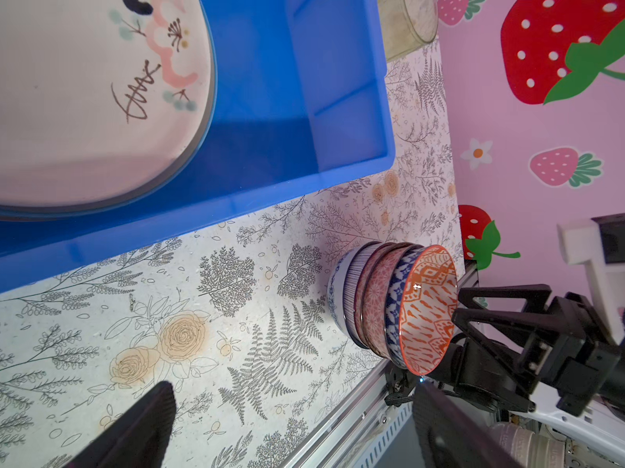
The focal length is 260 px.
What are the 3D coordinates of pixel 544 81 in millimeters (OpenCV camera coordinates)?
(419, -257, 516)

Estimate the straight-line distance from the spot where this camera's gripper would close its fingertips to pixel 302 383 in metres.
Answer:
0.245

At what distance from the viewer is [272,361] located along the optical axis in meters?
0.282

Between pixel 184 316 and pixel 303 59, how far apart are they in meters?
0.277

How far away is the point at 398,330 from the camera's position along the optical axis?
223 millimetres

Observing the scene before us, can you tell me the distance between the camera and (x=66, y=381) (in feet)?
0.556

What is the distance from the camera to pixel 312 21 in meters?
0.276

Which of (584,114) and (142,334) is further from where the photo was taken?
(584,114)

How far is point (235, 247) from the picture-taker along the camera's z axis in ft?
0.838

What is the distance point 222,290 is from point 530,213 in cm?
63.8

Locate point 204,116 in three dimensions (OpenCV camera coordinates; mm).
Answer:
(-79, -79, 188)

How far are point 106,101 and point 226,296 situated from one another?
0.552 ft

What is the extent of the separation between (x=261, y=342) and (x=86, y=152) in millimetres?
213

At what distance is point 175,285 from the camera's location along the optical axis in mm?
218

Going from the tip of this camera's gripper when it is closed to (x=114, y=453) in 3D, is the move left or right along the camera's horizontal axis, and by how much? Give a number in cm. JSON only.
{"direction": "left", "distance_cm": 4.3}

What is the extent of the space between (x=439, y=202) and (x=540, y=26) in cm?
31.8

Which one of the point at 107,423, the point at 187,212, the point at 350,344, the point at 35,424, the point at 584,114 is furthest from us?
the point at 584,114

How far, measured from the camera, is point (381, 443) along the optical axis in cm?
40.8

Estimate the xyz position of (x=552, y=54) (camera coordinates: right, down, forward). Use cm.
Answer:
(41.7, -29.4, 50.2)

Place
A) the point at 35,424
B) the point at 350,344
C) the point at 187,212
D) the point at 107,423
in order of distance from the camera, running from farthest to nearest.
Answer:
the point at 350,344 → the point at 107,423 → the point at 35,424 → the point at 187,212

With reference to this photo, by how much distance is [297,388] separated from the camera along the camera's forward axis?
304mm

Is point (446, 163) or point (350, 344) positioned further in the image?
point (446, 163)

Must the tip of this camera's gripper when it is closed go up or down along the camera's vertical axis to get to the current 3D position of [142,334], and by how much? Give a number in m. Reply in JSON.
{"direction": "down", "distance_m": 0.021}

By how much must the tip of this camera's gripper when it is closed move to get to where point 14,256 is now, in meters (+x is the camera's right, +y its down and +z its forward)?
(-0.106, -0.047, 0.001)

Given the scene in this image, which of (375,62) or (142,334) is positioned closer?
(142,334)

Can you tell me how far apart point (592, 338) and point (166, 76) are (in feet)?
1.218

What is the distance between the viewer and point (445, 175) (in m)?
0.568
